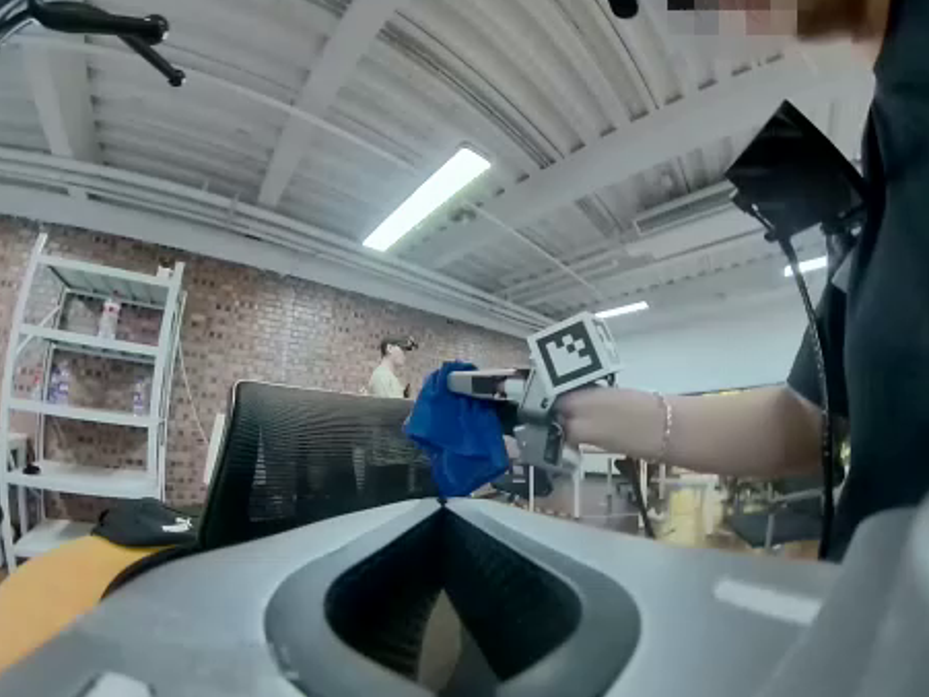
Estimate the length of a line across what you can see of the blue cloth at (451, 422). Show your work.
Physical size ≈ 14.7 cm
Edges: (428, 376), (482, 483)
Size in the image = √((482 − 428)² + (483 − 376)²) = 120 px
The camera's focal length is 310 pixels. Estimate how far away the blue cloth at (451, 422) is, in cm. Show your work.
Distance = focal length × physical size ÷ size in the image = 310 × 14.7 ÷ 120 = 38.0 cm
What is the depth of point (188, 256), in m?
2.222
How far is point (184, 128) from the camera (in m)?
1.645
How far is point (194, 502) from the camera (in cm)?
195.2
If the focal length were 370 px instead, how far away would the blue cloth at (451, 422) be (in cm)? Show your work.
Distance = focal length × physical size ÷ size in the image = 370 × 14.7 ÷ 120 = 45.3 cm
